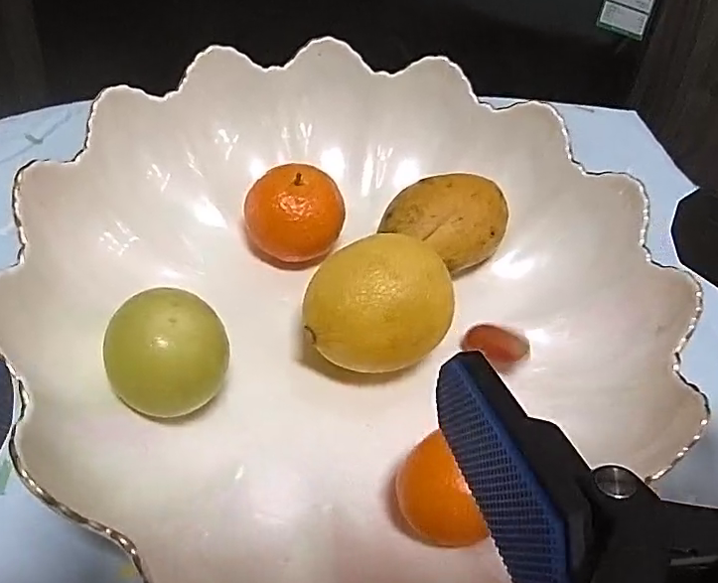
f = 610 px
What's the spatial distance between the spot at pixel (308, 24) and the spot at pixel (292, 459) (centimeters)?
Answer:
40.2 cm
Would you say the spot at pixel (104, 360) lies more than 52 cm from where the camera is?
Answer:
No
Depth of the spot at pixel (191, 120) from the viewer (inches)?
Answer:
11.0 in
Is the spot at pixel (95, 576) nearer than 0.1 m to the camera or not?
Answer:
No
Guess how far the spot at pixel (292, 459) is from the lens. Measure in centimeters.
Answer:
23.1 cm
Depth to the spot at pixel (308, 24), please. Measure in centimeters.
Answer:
49.9 cm
